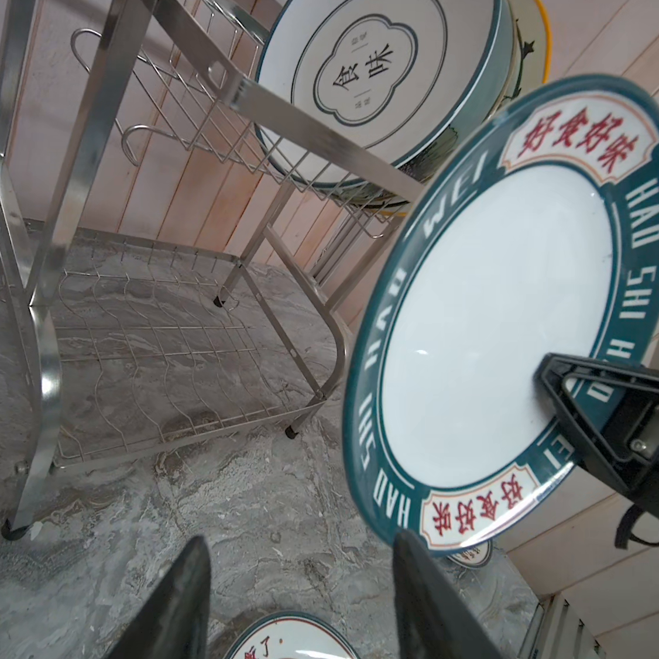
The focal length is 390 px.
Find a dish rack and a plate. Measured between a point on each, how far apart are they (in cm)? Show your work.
Dish rack: at (134, 315), depth ~ 49.3 cm
Plate: at (529, 264), depth ~ 17.9 cm
Offset in the image plane ~ 31.4 cm
Depth offset = 49.3 - 17.9 = 31.4 cm
Total distance = sqrt(offset in the image plane**2 + depth offset**2) = sqrt(31.4**2 + 31.4**2) = 44.4 cm
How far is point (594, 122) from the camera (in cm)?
15.1
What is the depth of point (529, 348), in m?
0.200
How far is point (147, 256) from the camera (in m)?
0.586
